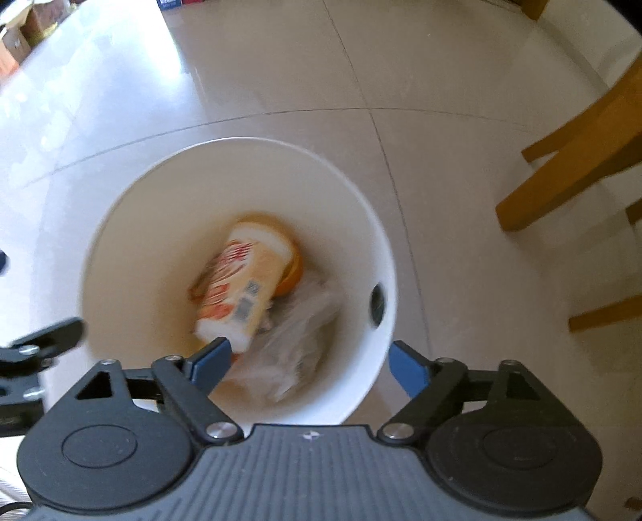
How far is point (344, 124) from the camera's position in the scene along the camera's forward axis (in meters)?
0.514

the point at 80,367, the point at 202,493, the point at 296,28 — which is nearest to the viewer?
the point at 202,493

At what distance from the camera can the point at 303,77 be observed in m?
0.550

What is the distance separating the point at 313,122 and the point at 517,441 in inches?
22.40

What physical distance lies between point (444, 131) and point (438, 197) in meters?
0.177

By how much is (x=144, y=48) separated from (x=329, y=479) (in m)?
1.060

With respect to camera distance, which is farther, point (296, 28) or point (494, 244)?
point (296, 28)

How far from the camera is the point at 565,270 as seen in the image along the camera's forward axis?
0.467 meters

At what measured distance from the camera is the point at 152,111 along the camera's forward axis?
0.506 m

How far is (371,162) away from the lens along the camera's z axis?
0.492 m

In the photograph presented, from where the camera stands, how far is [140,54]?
577 mm

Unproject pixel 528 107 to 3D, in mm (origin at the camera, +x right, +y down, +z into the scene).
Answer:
(597, -485, 612)

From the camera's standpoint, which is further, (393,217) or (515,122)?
(515,122)

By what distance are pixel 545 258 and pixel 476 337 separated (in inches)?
9.56

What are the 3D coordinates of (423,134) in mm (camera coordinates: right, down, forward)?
(201, -278, 523)

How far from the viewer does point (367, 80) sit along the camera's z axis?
1.842 ft

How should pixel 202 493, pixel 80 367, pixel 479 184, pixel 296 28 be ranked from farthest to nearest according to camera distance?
1. pixel 296 28
2. pixel 479 184
3. pixel 80 367
4. pixel 202 493

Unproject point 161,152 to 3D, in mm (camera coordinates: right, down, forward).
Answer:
(-307, -232, 475)

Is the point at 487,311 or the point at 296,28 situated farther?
the point at 296,28

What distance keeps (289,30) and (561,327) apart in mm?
969

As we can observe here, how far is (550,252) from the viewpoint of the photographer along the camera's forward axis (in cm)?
47.4

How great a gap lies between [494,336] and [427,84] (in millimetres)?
576

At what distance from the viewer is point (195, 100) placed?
20.36 inches
